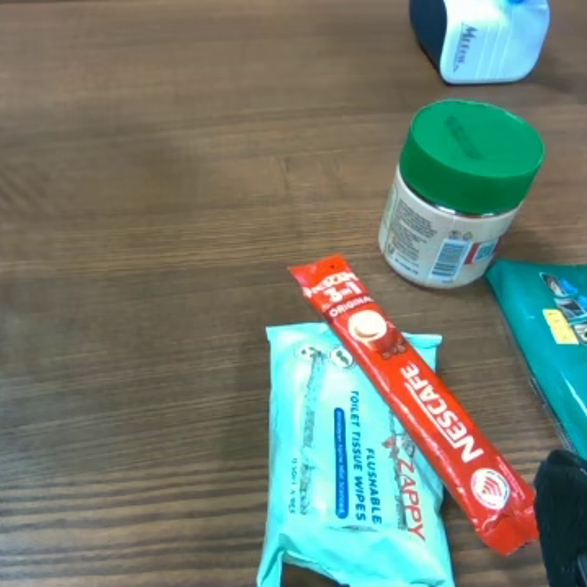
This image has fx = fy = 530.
1. Does the TCP fall short of the mint wipes packet @ (x=356, y=529) after 5.8 inches along its heading?
no
2. Does the TCP fall short of the green-lidded jar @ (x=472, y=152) after 11 inches along its heading?
no
3. Does the TCP fall short of the red stick packet @ (x=489, y=489) after 2 inches along its heading?
yes
4. is the green-lidded jar on the gripper's right side
yes
5. With depth held fixed, what translation aligns the gripper with the mint wipes packet @ (x=356, y=529) in inches?
Move 1.3 inches right and 3.4 inches down to align with the mint wipes packet @ (x=356, y=529).
6. What's the horizontal offset of the red stick packet @ (x=489, y=489) from the tool tip in this view in inches?
3.4 inches right or so.
7. From the end effector's own viewpoint, up or down to point at the green-lidded jar?
Up, in the camera frame.
